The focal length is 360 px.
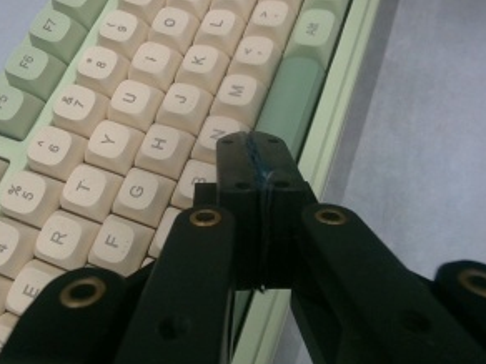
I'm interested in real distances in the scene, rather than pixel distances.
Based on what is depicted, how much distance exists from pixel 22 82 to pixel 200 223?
109 millimetres

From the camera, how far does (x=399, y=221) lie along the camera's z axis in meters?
0.139

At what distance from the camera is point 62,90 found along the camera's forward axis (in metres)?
0.135

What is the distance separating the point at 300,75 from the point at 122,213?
0.266 ft

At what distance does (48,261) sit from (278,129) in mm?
91

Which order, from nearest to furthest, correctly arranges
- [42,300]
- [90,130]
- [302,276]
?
[42,300]
[302,276]
[90,130]

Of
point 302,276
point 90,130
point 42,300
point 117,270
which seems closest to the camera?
point 42,300

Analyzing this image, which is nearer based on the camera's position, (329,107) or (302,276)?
(302,276)

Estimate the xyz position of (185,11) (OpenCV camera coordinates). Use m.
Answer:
(-0.024, -0.072, 0.151)

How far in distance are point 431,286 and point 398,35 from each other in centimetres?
14.1

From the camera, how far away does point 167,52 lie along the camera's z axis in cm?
14.2

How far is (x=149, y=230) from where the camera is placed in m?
0.120

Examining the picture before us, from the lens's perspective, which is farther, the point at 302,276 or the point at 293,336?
the point at 293,336

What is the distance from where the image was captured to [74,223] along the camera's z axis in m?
0.119

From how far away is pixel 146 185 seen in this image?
12.2cm

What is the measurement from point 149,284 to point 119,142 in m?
0.082

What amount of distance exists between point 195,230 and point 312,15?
110mm

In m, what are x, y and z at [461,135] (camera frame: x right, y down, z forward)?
(0.088, -0.019, 0.149)

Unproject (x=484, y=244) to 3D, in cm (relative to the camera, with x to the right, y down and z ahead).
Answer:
(8.7, 2.3, 13.3)

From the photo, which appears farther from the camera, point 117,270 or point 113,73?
point 113,73

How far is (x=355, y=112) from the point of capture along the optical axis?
15.8 centimetres

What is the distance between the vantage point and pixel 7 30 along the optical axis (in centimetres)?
20.2

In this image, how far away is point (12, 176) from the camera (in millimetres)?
123
